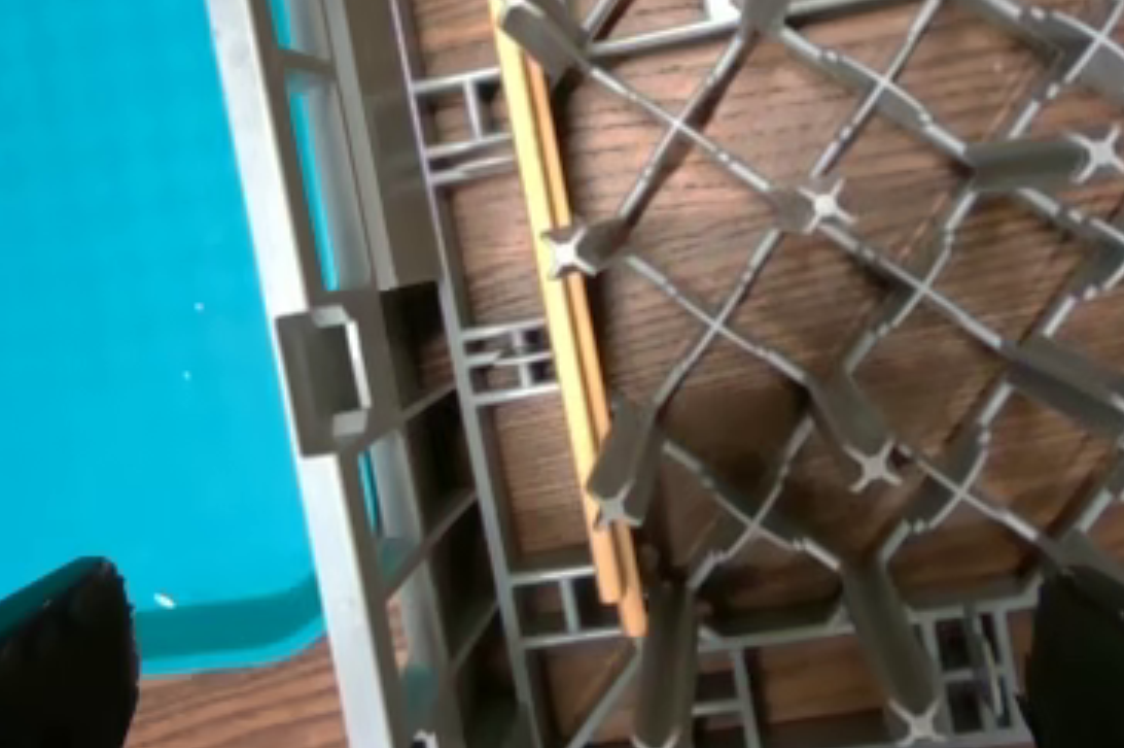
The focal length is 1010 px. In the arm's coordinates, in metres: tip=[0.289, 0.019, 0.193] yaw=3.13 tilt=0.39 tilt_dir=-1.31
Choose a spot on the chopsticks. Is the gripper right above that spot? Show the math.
Chopsticks: at (545, 217)
Spot straight below the gripper: (656, 331)
Error right in the picture ≈ -0.030 m
Error up in the picture ≈ 0.034 m
Picture right, in the arm's axes = (cos(yaw), sin(yaw)) = (cos(3.13), sin(3.13)) = (-1.000, 0.012)
Picture up, in the arm's axes = (-sin(yaw), cos(yaw)) = (-0.012, -1.000)
Move = error right · picture right + error up · picture up = -0.030 · (-1.000, 0.012) + 0.034 · (-0.012, -1.000) = (0.030, -0.034) m
Goal = tip + move = (0.289, 0.019) + (0.030, -0.034) = (0.319, -0.015) m
Distance to move = √(0.030² + (-0.034)²) = 0.045 m
Lined up (within 0.02 m)? 0.045 ≥ 0.02, so no
